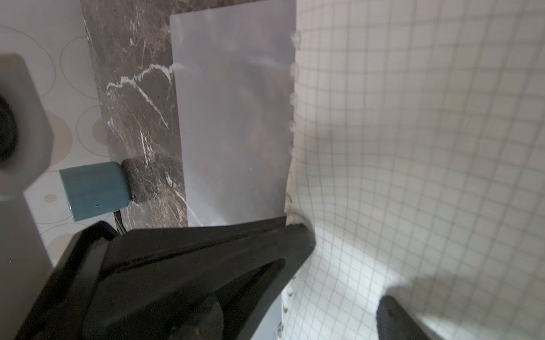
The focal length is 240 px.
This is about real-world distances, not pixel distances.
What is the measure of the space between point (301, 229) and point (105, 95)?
0.42 meters

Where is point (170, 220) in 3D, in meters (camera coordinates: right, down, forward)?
(-0.115, 0.054, 0.295)

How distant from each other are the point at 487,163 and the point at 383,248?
0.04m

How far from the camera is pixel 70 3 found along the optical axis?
44.3 centimetres

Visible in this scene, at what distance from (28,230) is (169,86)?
15.1cm

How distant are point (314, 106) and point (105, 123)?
47.1 centimetres

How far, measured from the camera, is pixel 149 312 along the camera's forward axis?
82mm

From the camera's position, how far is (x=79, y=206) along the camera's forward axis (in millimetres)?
381

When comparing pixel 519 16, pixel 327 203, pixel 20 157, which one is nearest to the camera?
pixel 519 16

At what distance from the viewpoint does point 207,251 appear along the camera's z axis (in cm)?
9.9

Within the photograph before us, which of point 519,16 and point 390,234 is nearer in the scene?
point 519,16

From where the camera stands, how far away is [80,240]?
120mm

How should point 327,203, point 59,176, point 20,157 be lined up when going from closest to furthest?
1. point 20,157
2. point 327,203
3. point 59,176

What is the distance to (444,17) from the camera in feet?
0.19

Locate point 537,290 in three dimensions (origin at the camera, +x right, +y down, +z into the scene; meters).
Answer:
(0.069, 0.029, 0.055)

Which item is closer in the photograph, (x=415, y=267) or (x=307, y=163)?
(x=415, y=267)

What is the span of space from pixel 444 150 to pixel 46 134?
0.390 feet

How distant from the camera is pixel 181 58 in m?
0.19

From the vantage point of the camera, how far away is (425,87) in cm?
6.5

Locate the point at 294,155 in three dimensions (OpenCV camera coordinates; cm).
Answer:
(1.1, -0.7, 11.4)

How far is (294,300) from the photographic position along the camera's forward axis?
0.442ft

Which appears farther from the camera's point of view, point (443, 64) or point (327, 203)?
point (327, 203)

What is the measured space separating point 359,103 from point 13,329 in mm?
126
